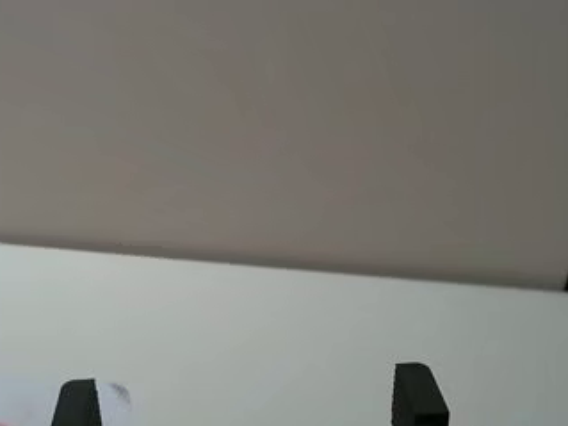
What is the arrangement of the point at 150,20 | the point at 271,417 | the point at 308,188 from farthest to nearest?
1. the point at 308,188
2. the point at 150,20
3. the point at 271,417

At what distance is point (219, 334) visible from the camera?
1.390 ft

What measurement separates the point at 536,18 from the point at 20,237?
375 mm

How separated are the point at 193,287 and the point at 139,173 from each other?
8.6 centimetres

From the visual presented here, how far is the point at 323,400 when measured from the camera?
0.39 m

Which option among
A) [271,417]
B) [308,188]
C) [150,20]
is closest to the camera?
[271,417]

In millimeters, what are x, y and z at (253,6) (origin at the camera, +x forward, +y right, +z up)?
(396, -18, 117)

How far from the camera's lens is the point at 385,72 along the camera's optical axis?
410 mm

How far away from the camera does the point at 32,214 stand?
49.6 cm

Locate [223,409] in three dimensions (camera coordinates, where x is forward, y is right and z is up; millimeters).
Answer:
(376, -33, -105)

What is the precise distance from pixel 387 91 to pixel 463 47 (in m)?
0.05

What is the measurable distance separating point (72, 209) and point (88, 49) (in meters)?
0.12

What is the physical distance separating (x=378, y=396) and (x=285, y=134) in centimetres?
16.6

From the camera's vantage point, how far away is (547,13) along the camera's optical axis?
1.245 feet

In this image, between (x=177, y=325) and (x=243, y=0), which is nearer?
(x=243, y=0)

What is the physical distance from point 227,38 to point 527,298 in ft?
0.83

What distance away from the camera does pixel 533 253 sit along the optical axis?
47.0 centimetres

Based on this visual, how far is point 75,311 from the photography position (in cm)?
43.0

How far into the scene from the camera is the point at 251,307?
1.459 feet

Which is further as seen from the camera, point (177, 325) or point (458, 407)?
point (177, 325)

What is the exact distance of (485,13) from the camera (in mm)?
384

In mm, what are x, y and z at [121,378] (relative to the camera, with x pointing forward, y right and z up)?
(388, -91, -93)

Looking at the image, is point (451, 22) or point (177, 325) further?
point (177, 325)
